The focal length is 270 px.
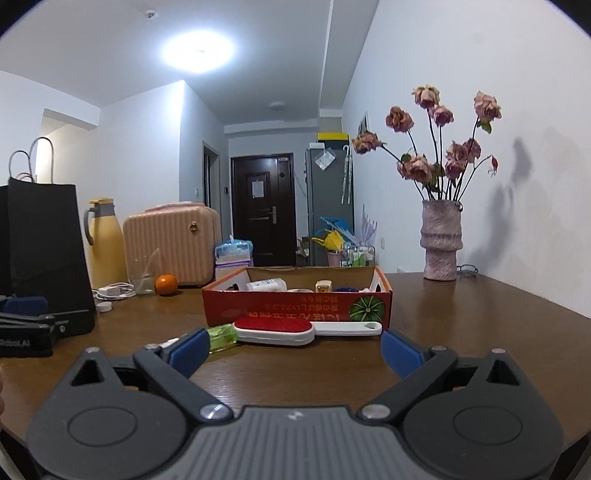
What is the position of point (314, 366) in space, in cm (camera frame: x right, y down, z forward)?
(2.2, 12.8, 33.7)

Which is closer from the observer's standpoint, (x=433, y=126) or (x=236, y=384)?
(x=236, y=384)

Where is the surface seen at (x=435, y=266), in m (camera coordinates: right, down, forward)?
(0.404, -0.001, 0.735)

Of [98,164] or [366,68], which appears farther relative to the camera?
[98,164]

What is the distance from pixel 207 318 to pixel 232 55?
287.9 cm

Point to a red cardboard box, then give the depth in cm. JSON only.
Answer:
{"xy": [296, 307], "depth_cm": 43.8}

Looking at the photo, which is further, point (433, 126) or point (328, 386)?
point (433, 126)

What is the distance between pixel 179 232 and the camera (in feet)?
2.39

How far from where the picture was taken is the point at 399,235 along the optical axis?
5.464ft

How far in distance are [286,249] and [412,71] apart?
405.2cm

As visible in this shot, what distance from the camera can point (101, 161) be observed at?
2.64m

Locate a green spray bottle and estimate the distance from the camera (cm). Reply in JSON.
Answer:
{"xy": [222, 338], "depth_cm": 39.1}

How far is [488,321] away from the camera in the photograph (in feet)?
1.37

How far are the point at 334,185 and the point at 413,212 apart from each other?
190.1 centimetres

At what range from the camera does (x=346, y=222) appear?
9.921 feet

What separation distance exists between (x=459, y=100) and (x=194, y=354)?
1.14 m

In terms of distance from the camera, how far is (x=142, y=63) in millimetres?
1905

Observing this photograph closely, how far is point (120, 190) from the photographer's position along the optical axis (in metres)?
2.70

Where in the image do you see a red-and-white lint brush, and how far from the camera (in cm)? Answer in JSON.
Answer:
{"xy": [275, 329], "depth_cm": 39.7}

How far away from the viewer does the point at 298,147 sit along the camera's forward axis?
462.2 centimetres
